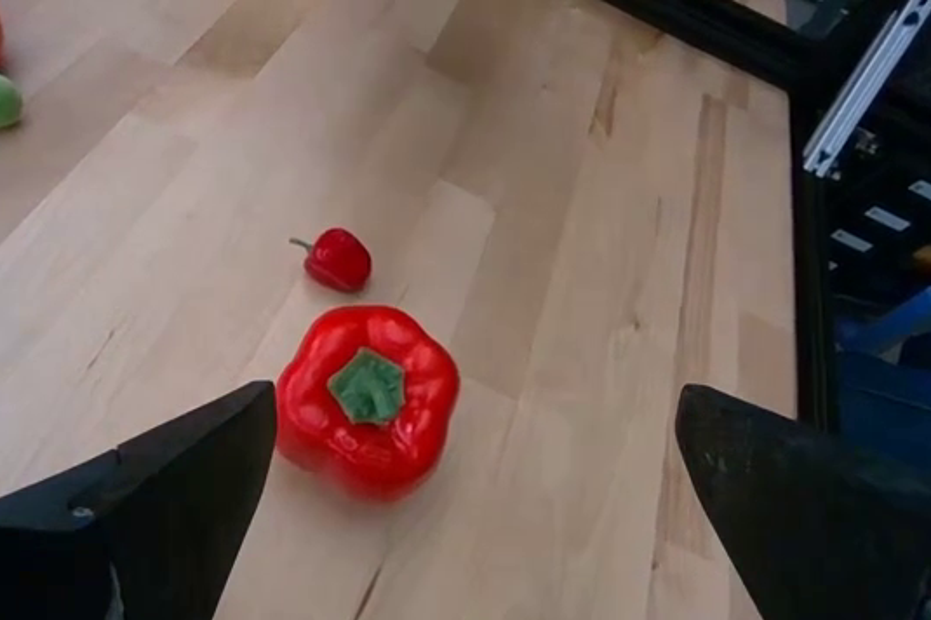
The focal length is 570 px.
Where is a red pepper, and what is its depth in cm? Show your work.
Position in the image: (368, 384)
Endpoints: (328, 476), (410, 319)
Size in the image = sqrt((410 - 328)^2 + (476 - 319)^2) = 177 px
Actual size: about 7.0 cm
Depth = focal length * actual size / size in the image = 570 * 7.0 / 177 = 22.5 cm
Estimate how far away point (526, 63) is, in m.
0.461
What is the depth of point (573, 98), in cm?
45.6
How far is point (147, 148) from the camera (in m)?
0.330
